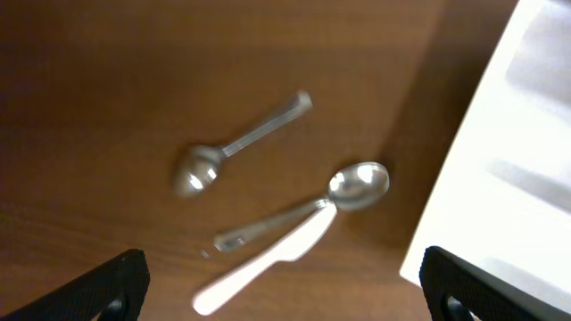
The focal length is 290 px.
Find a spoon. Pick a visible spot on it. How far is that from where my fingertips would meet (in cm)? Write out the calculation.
Where the fingertips would meet: at (283, 263), depth ~ 9.5 cm
Spoon: at (359, 183), depth ~ 31.4 cm
Ahead = object depth - fingertip depth = 31.4 - 9.5 = 21.9 cm
Right of the fingertips ~ 8.0 cm
Down from the fingertips ~ -1.0 cm
Total distance = sqrt(ahead**2 + right**2 + down**2) = sqrt(21.9**2 + 8.0**2 + (-1.0)**2) = 23.3 cm
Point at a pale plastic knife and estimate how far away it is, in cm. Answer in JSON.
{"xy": [292, 246], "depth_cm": 30.3}
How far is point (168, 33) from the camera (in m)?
0.374
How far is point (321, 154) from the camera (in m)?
0.328
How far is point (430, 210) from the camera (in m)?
0.262
